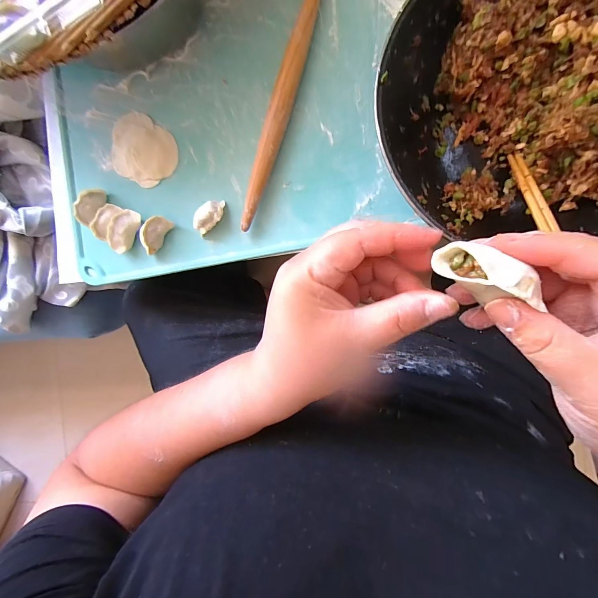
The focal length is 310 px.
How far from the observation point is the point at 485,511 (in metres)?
0.148

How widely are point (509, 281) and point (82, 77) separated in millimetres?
556

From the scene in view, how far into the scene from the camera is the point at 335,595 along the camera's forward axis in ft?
0.435

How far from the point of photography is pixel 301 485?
162 millimetres

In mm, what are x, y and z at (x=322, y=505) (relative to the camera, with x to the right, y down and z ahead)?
(12, 103, 153)

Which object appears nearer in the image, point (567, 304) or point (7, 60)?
point (567, 304)

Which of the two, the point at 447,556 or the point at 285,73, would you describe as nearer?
the point at 447,556

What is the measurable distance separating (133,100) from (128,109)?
0.047ft

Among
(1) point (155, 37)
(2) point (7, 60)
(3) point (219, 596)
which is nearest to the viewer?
(3) point (219, 596)

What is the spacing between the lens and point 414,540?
0.473 feet

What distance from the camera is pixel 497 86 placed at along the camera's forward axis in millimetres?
317

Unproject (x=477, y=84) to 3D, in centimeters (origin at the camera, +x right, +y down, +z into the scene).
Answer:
(18.3, -22.0, 31.5)

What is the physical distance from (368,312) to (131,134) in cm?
42.1

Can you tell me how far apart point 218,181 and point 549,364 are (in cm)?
38.1

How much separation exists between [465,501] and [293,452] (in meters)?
0.091

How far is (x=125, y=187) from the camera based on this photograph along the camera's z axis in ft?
1.356

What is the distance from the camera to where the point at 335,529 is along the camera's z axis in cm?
14.7

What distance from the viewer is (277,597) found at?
0.130 m

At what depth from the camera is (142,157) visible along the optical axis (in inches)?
15.60

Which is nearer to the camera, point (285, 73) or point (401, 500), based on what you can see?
point (401, 500)

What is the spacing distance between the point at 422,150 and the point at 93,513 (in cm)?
44.0

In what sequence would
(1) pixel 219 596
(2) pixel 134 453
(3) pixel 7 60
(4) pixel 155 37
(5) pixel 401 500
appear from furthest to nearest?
1. (4) pixel 155 37
2. (3) pixel 7 60
3. (2) pixel 134 453
4. (5) pixel 401 500
5. (1) pixel 219 596

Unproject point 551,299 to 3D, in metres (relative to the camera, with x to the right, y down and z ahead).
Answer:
(0.129, 0.000, 0.157)
